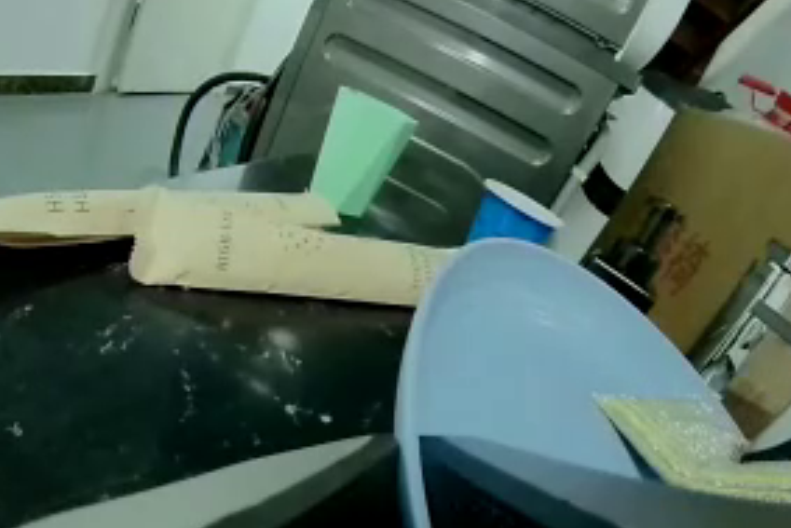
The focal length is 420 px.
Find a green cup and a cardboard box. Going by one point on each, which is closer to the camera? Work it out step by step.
Green cup: at (364, 141), depth ≈ 31.5 cm
Cardboard box: at (747, 185), depth ≈ 48.3 cm
Depths: 31.5 < 48.3
Closer to the camera: green cup
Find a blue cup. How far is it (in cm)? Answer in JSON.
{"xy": [507, 216], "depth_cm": 31.9}
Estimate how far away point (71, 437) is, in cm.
9.4
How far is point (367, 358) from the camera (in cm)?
19.2
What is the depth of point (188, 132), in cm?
181.7
